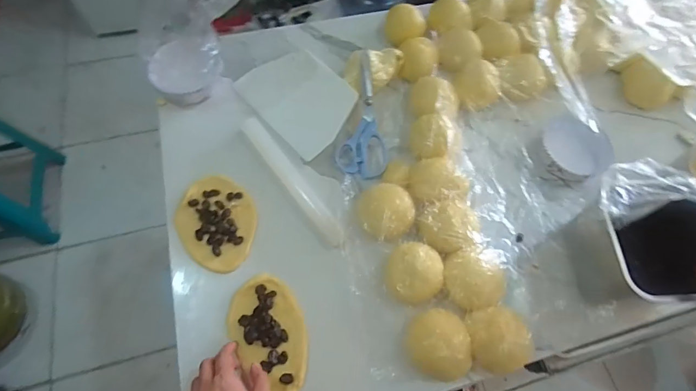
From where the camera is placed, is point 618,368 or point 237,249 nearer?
point 237,249

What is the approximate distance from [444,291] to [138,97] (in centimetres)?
146.0

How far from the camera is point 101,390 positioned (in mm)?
1207

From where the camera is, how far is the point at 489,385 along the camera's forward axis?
3.850 ft

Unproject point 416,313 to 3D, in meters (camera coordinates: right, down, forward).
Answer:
(0.080, 0.136, 0.455)

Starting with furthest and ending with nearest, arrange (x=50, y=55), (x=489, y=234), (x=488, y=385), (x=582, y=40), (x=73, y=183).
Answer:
(x=50, y=55) → (x=73, y=183) → (x=488, y=385) → (x=582, y=40) → (x=489, y=234)

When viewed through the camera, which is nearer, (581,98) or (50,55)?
(581,98)

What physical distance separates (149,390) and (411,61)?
1.293 m

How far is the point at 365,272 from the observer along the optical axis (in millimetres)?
481

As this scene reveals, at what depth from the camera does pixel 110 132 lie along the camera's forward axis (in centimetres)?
143.5

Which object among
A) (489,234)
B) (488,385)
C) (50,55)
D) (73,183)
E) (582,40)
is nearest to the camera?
(489,234)

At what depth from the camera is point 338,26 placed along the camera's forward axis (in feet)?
2.209

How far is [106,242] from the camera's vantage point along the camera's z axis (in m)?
1.431

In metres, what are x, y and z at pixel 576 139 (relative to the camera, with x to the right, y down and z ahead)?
(0.334, -0.081, 0.554)

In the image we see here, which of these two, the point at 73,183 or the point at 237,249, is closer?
the point at 237,249

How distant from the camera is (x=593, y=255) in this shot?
44.2cm

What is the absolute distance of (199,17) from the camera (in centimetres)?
156.4

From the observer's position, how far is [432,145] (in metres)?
0.524

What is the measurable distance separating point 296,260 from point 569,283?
13.69 inches

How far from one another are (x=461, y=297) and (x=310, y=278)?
183mm

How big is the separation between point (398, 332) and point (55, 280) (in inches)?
53.45

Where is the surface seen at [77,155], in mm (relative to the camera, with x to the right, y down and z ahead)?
(-909, -137, 1369)

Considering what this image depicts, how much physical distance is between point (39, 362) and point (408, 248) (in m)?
1.393
